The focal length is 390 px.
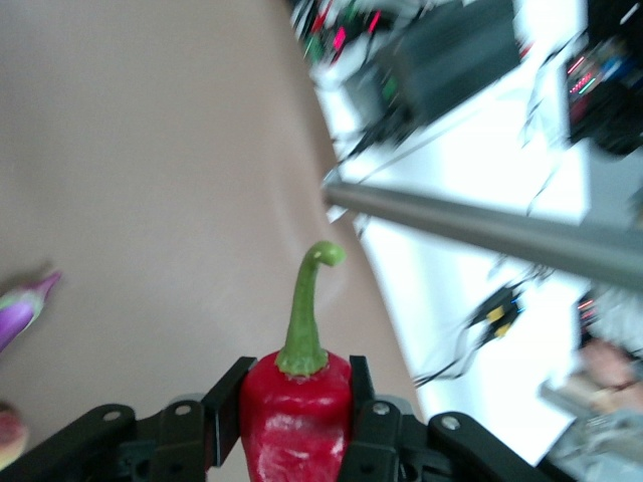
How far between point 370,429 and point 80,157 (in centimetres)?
44.0

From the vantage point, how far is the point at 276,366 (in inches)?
5.25

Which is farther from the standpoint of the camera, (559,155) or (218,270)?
(559,155)

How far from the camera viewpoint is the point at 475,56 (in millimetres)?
543

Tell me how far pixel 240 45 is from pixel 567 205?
78.1cm

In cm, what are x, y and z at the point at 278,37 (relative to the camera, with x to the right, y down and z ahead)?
(-5.9, -26.6, 49.5)

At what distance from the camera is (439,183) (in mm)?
658

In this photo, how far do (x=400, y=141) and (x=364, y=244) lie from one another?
0.172 metres

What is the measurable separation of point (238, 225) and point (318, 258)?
15.92 inches

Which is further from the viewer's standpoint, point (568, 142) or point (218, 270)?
point (568, 142)

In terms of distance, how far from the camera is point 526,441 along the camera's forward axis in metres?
1.027

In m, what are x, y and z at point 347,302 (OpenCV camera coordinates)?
(0.038, 0.097, 0.660)

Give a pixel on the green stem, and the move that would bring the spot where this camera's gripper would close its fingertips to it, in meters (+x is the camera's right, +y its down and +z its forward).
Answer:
(305, 316), offset (0.004, -0.038, -0.030)

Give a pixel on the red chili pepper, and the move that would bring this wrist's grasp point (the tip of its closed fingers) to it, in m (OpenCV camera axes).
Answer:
(295,414), offset (0.001, -0.009, -0.043)

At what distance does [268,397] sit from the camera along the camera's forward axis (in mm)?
124

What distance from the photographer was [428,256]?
66.5cm

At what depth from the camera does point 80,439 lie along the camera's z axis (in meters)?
0.101

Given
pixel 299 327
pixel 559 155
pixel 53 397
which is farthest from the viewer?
pixel 559 155

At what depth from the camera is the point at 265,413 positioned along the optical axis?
0.123 m
